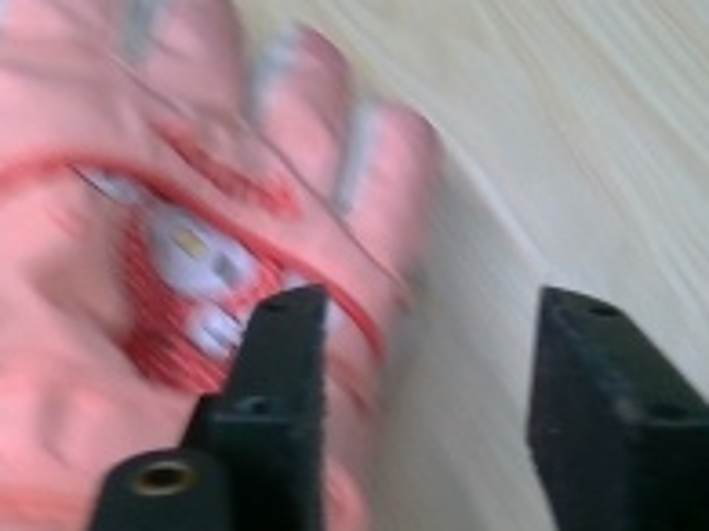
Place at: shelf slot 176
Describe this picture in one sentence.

A blurry close-up shows a pink, glove-like hand shape with an opening that reveals red and white parts, lying on a pale wood-grain surface behind two black gripper jaws.

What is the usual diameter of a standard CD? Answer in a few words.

12 centimetres

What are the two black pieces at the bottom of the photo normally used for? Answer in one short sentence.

They close together to grip and hold objects.

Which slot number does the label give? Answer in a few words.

Slot 176

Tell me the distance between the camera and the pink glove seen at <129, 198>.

Relative to the camera, the pink glove seen at <129, 198> sits at a depth of 7.4 inches.

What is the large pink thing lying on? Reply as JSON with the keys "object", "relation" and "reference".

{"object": "large pink thing", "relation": "on", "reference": "pale wood-grain surface"}

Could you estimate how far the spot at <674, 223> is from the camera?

From the viewpoint of this photo, the spot at <674, 223> is 9.2 inches away.

